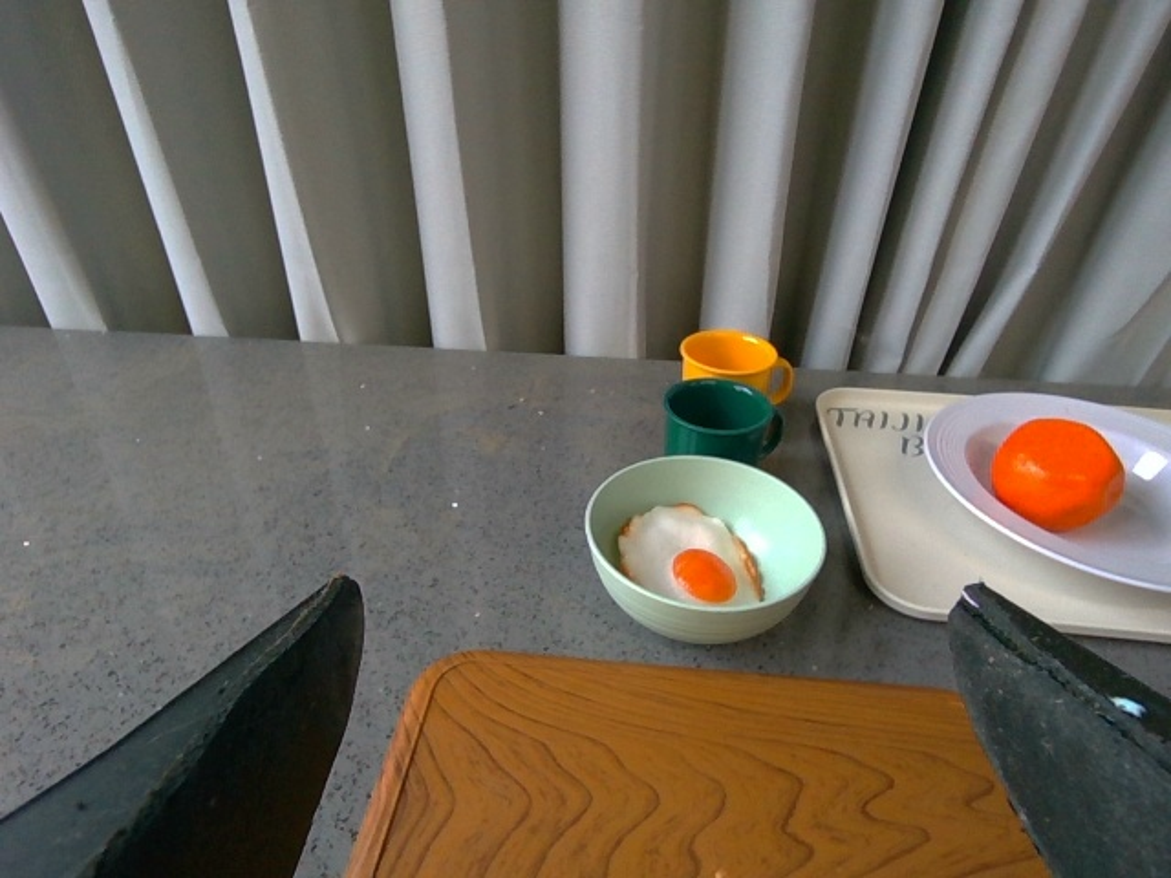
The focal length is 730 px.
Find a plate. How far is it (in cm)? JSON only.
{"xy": [1120, 547], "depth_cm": 46.4}
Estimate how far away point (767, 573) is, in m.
0.423
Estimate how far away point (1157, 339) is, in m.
0.642
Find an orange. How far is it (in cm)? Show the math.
Pixel: (1058, 474)
Endpoints: (1029, 518), (1089, 427)
Size in pixels = √((1089 - 1029)² + (518 - 427)²) = 109 px
Actual size ≈ 7.1 cm
Distance from the camera = focal length × actual size / size in pixels = 730 × 7.1 / 109 = 47.6 cm
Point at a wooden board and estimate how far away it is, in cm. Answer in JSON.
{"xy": [535, 763], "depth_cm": 31.8}
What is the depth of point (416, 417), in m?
0.597
